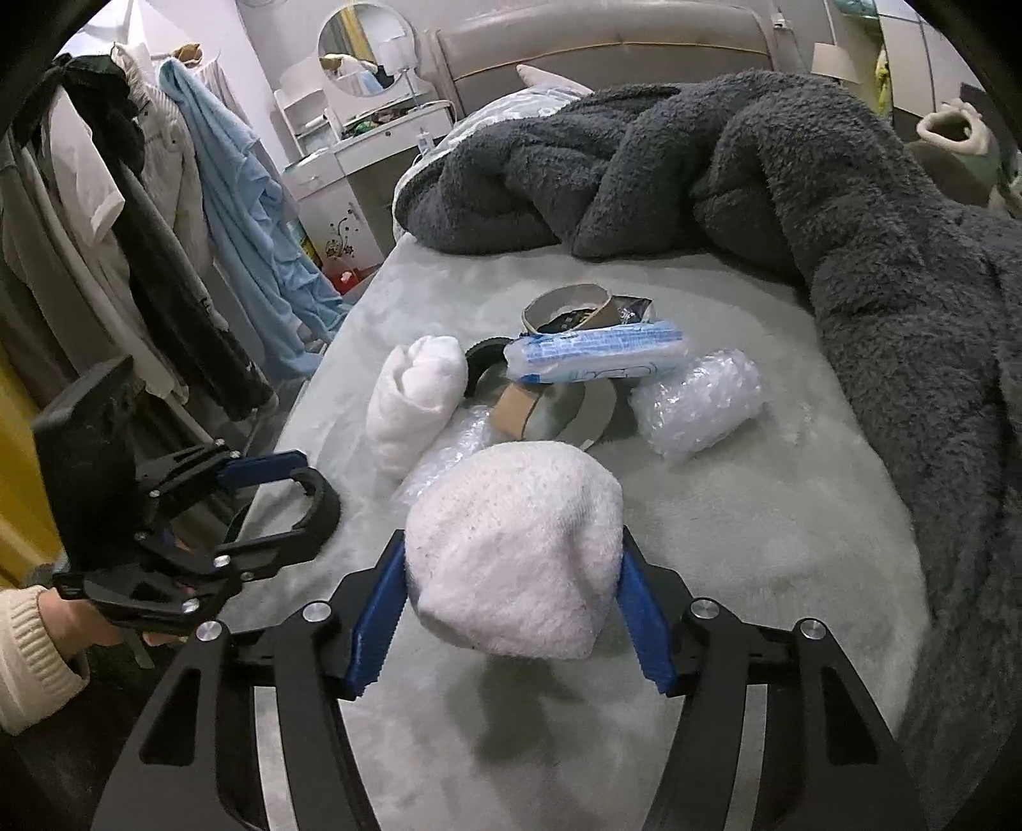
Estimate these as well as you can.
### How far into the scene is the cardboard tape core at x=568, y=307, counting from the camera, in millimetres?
234

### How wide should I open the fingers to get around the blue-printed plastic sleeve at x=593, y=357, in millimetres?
20

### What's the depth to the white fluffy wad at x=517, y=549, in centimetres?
9.2

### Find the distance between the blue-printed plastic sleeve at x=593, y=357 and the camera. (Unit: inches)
5.8

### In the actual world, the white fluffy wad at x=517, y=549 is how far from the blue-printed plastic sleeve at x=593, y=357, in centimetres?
8.5

